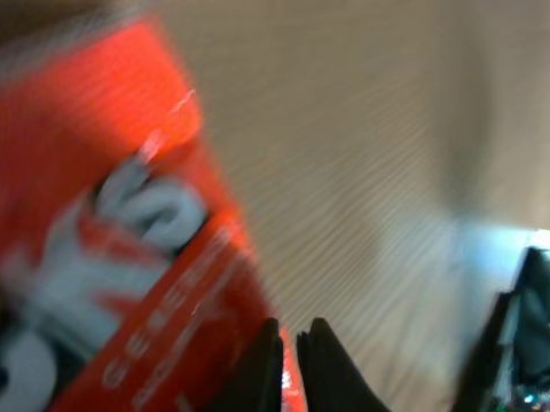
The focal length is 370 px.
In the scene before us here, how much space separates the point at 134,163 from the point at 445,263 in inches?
10.92

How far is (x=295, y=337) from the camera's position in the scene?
15.0 centimetres

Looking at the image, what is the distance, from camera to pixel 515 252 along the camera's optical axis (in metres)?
0.593

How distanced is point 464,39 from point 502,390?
0.349 m

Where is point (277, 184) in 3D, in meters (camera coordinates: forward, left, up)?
(0.132, -0.001, 0.007)

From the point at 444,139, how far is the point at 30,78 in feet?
0.840

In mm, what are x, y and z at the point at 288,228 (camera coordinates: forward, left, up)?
(139, -5, -8)

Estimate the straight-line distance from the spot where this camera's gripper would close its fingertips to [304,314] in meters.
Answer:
0.059

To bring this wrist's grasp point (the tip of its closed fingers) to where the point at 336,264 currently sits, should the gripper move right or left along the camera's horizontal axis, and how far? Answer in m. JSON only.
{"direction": "right", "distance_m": 0.025}

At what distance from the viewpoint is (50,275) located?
7.4 centimetres

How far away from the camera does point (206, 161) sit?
4.09 inches

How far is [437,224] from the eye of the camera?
0.272 meters

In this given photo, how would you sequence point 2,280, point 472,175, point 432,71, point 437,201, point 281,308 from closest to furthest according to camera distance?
point 2,280, point 281,308, point 432,71, point 437,201, point 472,175

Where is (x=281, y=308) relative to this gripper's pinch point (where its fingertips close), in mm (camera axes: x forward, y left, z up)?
(46, 0, -5)

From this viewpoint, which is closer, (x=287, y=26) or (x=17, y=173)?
(x=17, y=173)

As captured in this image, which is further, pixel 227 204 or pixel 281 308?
pixel 281 308

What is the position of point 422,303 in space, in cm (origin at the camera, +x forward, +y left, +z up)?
(26.3, -10.6, -7.1)

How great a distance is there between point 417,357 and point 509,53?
0.353 meters

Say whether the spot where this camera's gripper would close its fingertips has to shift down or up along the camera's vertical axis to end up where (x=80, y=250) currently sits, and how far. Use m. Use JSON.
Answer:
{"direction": "up", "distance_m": 0.025}

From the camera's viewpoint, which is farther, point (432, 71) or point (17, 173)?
point (432, 71)

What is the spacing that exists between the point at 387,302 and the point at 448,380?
0.198m

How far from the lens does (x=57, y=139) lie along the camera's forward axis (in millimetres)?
76

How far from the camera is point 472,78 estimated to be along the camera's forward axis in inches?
11.93

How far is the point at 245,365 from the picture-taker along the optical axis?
0.224ft

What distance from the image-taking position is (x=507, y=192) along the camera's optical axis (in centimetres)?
48.0

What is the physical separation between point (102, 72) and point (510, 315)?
0.575 metres

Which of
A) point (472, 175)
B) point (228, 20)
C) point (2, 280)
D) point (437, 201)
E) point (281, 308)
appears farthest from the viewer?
point (472, 175)
